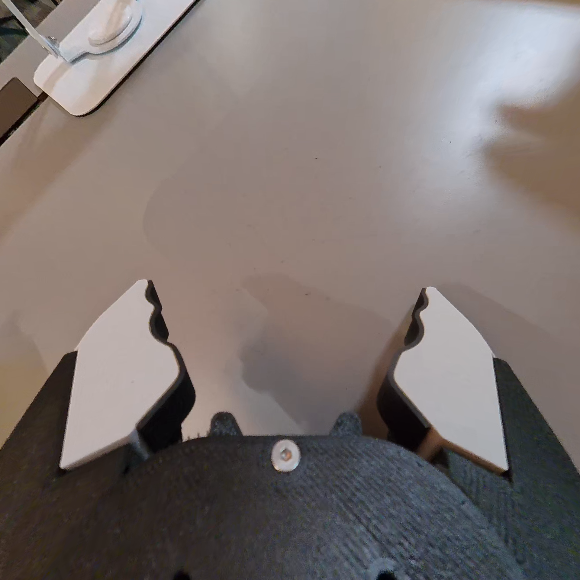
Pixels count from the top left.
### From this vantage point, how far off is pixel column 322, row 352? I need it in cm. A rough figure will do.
14 centimetres or so.

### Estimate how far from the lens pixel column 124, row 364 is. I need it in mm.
Depth: 74 millimetres.

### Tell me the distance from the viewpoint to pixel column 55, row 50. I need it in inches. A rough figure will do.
Estimated at 11 inches.

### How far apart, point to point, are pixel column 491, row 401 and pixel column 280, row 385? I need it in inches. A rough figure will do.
I get 4 inches.

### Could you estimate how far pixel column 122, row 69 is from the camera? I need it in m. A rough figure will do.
I'd estimate 0.27 metres.

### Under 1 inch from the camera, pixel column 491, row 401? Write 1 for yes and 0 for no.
0

